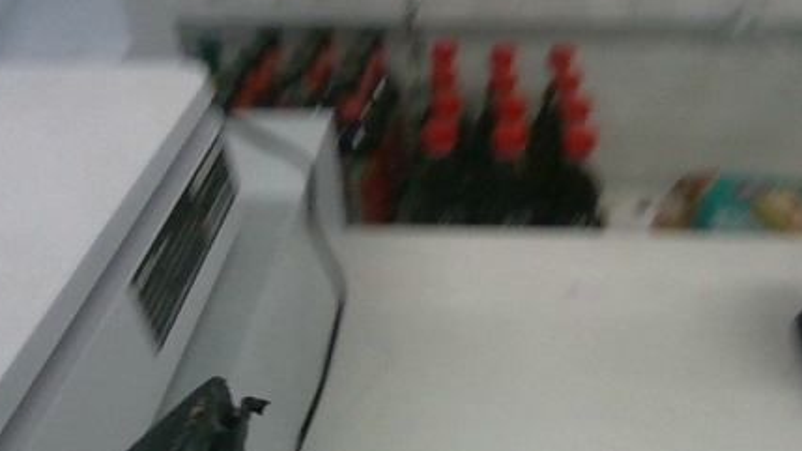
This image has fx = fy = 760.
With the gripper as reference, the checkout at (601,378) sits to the right.
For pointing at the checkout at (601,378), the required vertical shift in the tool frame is down.
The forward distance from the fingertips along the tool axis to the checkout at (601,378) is 266 mm.
